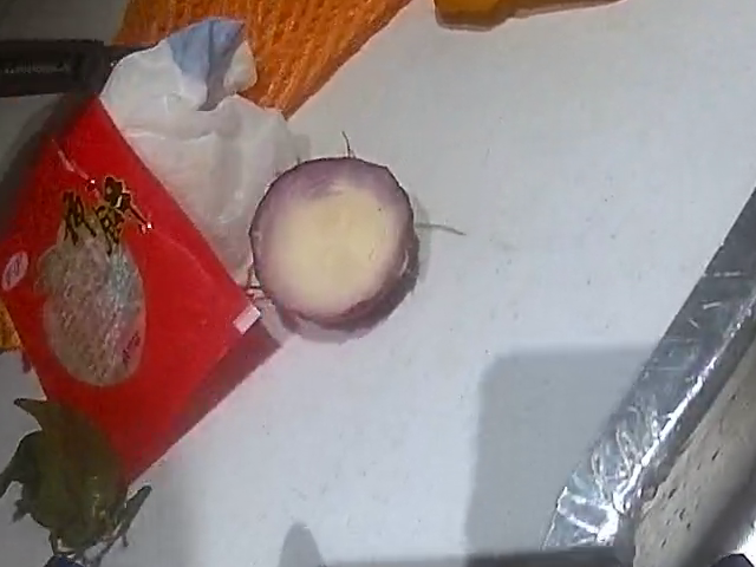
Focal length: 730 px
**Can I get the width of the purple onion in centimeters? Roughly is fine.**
5

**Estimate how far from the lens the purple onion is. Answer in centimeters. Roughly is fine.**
20

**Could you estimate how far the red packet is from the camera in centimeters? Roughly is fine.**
22

